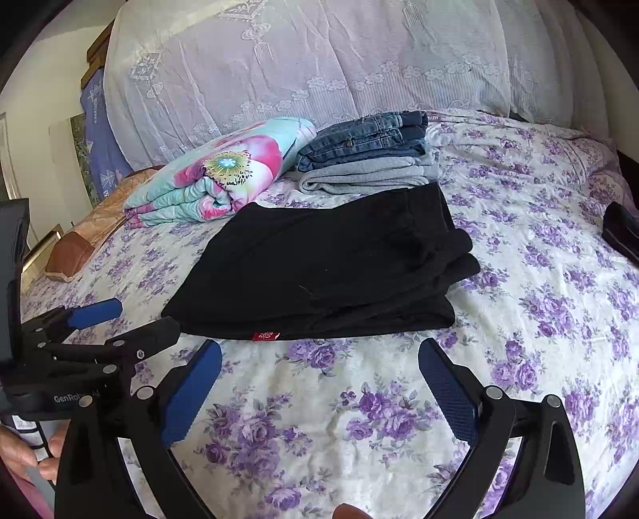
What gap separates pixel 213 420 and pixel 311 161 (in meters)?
0.440

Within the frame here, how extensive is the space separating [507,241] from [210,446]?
0.369m

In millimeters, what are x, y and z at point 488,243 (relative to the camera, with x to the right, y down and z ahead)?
(204, -35, 248)

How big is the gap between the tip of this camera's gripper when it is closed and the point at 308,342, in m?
0.070

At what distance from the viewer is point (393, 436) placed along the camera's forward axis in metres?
0.122

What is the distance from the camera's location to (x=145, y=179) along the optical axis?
0.660 meters

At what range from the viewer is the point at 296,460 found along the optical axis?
11.9 centimetres

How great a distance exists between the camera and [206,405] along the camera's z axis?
0.154 meters

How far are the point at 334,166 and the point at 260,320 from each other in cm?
31.6

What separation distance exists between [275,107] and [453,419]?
2.649ft

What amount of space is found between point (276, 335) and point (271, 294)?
0.131 ft

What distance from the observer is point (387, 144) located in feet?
1.203

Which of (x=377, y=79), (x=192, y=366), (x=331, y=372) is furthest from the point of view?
(x=377, y=79)

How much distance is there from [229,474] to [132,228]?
0.640 m

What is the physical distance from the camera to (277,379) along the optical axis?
0.560 ft

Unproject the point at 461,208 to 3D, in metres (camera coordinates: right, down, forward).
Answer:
(0.213, -0.096, 0.319)

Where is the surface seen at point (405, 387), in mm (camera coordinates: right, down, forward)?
(58, 78, 148)

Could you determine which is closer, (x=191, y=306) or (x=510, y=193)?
(x=191, y=306)

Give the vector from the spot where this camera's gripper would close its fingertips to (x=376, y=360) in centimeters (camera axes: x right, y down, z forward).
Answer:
(4.0, 2.8, 4.2)

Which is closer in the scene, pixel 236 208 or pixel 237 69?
pixel 236 208

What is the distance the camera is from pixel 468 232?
0.269 metres

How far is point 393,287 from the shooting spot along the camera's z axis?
0.180 m

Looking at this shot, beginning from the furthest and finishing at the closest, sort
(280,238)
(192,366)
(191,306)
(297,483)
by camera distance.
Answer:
(280,238), (191,306), (297,483), (192,366)

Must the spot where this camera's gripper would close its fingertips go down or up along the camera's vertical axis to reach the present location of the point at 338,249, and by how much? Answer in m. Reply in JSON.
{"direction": "up", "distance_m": 0.060}

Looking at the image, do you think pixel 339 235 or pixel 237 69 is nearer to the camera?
pixel 339 235

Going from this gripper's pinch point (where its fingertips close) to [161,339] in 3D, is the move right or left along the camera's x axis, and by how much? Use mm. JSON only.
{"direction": "left", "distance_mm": 96}

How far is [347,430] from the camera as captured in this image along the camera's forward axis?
13.3 centimetres
